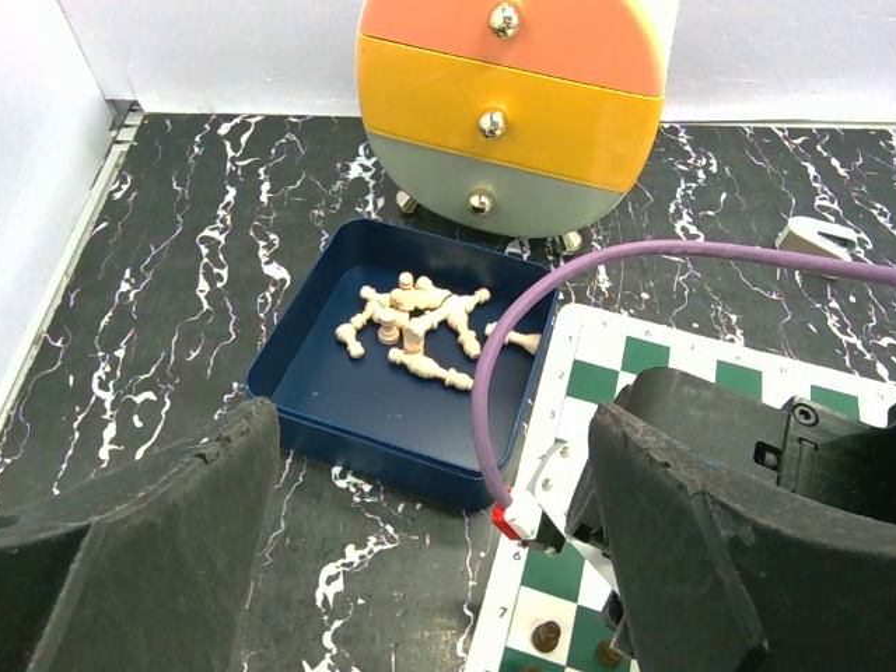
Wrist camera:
Input: Would the gripper have to move left or right to meet the board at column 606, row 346?
Output: right
Input: In the direction the gripper is pointing, how far off is the board (centimeters)?
Output: 23.1 cm
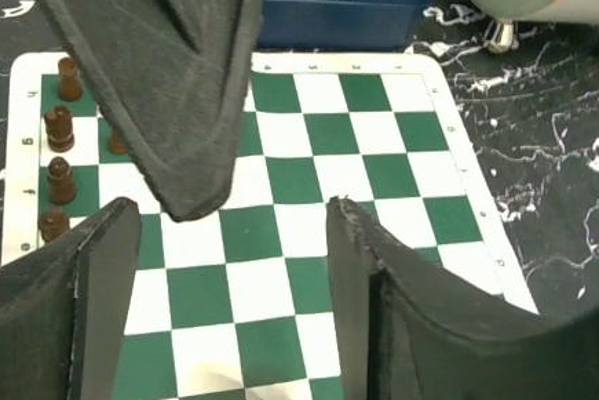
Input: Would the gripper have to move left or right to meet the board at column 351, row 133?
Output: right
Input: In the direction the gripper is pointing, how far off is the dark pawn at column 64, row 189 (centimeters)?
Output: 12.7 cm
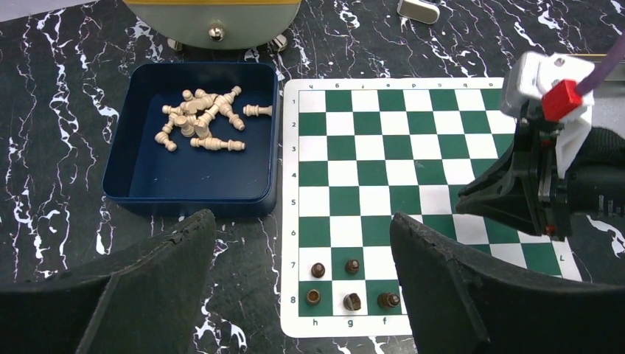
Input: Would the gripper have to move left or right to meet the pawn at column 161, row 138?
Output: left
Input: In the direction the gripper is pointing, how far off is the pawn at column 161, row 138 (centimeters)?
Output: 21.9 cm
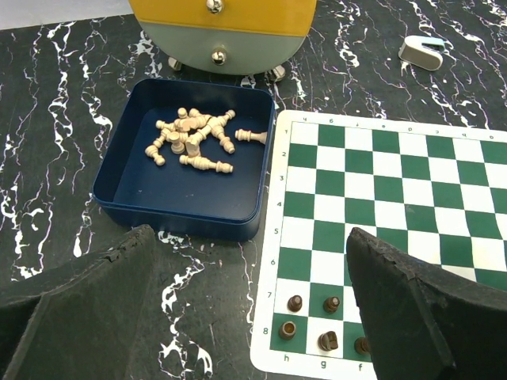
Input: Would the gripper have to move left or right to meet the board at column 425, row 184?
Output: right
Input: In the direction the gripper is pointing, how far off is the blue tray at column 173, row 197 (centimeters)?
Output: 18.5 cm
